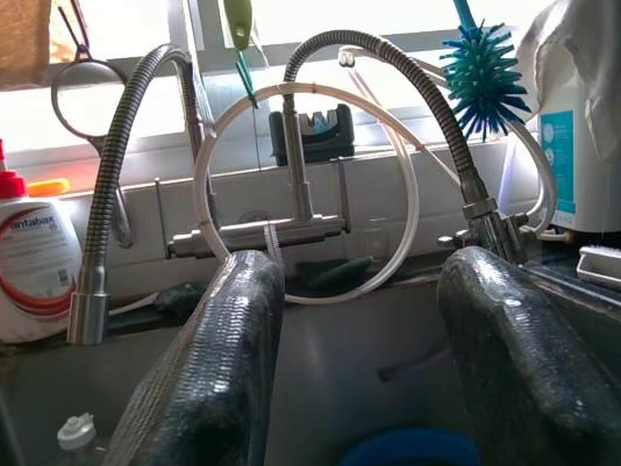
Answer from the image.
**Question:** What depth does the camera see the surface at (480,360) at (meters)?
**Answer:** 0.075 m

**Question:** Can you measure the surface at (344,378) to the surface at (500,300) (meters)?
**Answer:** 0.440 m

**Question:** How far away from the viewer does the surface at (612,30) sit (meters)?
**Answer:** 0.384 m

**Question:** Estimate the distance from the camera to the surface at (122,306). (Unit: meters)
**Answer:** 0.486 m

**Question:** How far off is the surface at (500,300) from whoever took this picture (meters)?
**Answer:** 0.072 m

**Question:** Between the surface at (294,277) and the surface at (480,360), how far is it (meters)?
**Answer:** 0.427 m

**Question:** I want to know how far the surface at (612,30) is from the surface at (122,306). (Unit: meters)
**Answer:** 0.528 m

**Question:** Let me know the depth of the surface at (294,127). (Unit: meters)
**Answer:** 0.466 m

